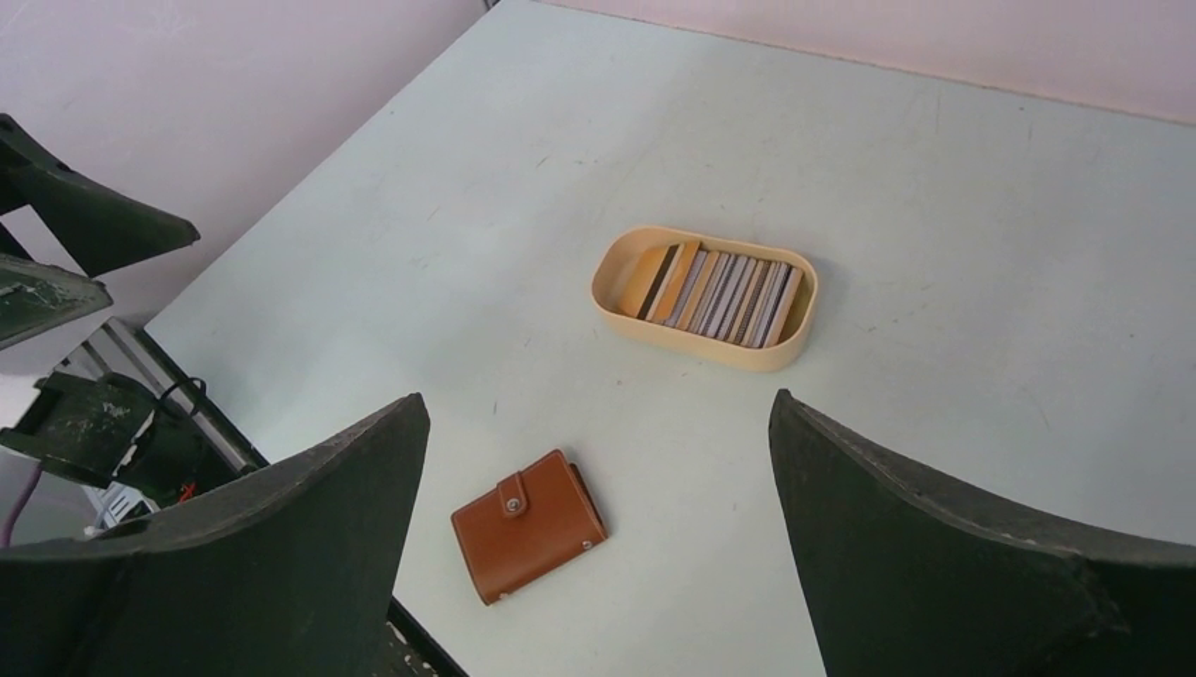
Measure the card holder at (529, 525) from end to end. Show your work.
Physical span ≈ 10.6 cm
Edge pixels: (465, 560), (587, 491)
Span in pixels = sqrt((587 - 465)^2 + (560 - 491)^2) = 140 px
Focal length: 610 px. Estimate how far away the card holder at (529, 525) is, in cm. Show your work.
Depth = focal length * physical span / span in pixels = 610 * 10.6 / 140 = 46.2 cm
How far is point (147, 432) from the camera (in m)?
0.535
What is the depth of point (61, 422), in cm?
48.3
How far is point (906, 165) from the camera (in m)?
0.574
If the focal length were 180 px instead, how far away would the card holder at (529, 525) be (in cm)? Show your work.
Depth = focal length * physical span / span in pixels = 180 * 10.6 / 140 = 13.6 cm
